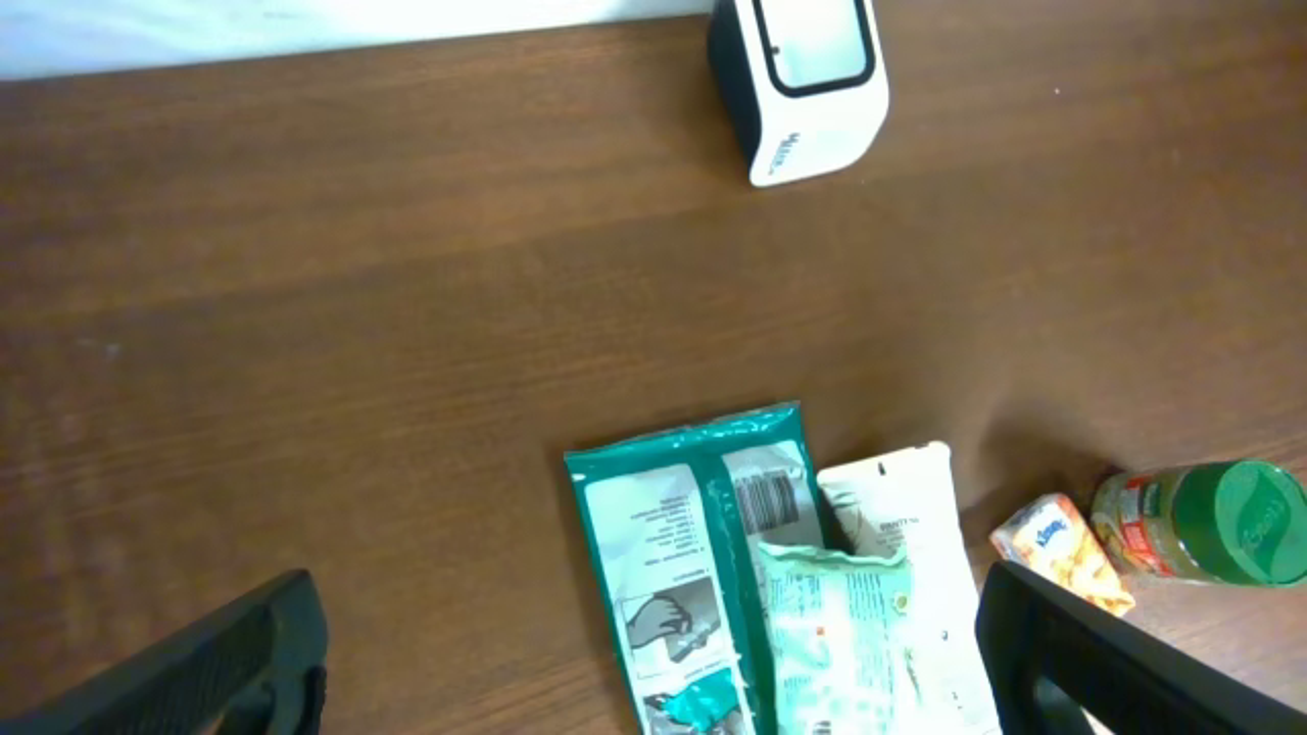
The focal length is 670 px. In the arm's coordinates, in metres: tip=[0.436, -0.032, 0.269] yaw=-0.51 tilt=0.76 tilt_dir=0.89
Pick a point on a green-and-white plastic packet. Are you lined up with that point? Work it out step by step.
Green-and-white plastic packet: pixel (697, 491)
Spot straight below the gripper: (568, 575)
Gap right in the image: about 0.067 m
Gap up in the image: about 0.046 m
Image right, in the arm's axes = (cos(yaw), sin(yaw)) = (cos(-0.51), sin(-0.51)) = (0.873, -0.488)
Image up, in the arm's axes = (-sin(yaw), cos(yaw)) = (0.488, 0.873)
Move = gap right * image right + gap up * image up = 0.067 * (0.873, -0.488) + 0.046 * (0.488, 0.873) = (0.081, 0.007) m
New position = tip + move = (0.436, -0.032) + (0.081, 0.007) = (0.517, -0.025) m
Length of the move = sqrt(0.081^2 + 0.007^2) = 0.081 m
Lined up (within 0.02 m)? 0.081 >= 0.02, so no
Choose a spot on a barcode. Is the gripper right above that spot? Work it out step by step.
Barcode: pixel (764, 491)
Spot straight below the gripper: (568, 575)
Gap right in the image: about 0.107 m
Gap up in the image: about 0.048 m
Image right, in the arm's axes = (cos(yaw), sin(yaw)) = (cos(-0.51), sin(-0.51)) = (0.873, -0.488)
Image up, in the arm's axes = (-sin(yaw), cos(yaw)) = (0.488, 0.873)
Move = gap right * image right + gap up * image up = 0.107 * (0.873, -0.488) + 0.048 * (0.488, 0.873) = (0.117, -0.010) m
New position = tip + move = (0.436, -0.032) + (0.117, -0.010) = (0.553, -0.042) m
Length of the move = sqrt(0.117^2 + (-0.010)^2) = 0.117 m
Lined up (within 0.02 m)? 0.117 >= 0.02, so no
